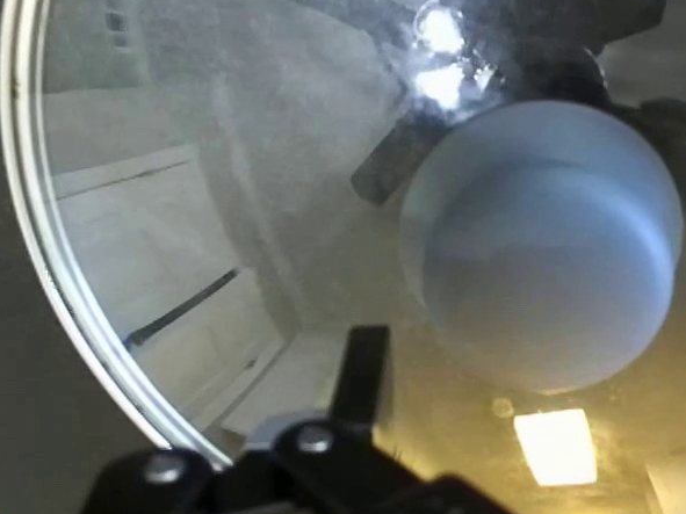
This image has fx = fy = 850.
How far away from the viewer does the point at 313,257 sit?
around 24.1 centimeters
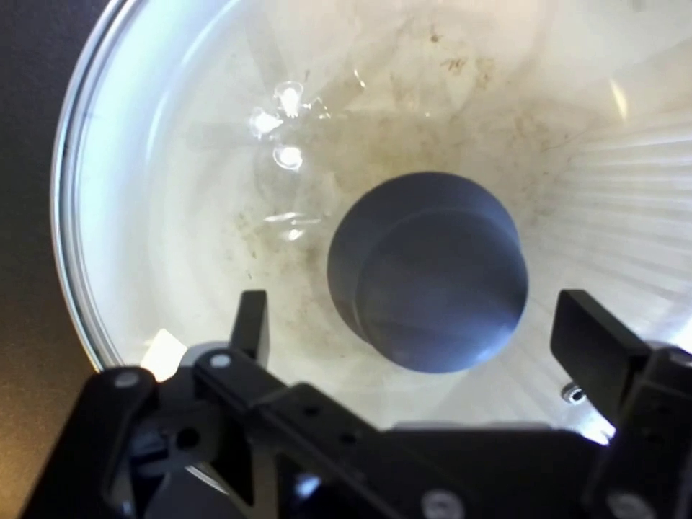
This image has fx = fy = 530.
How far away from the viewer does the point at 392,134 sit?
around 25.9 centimeters
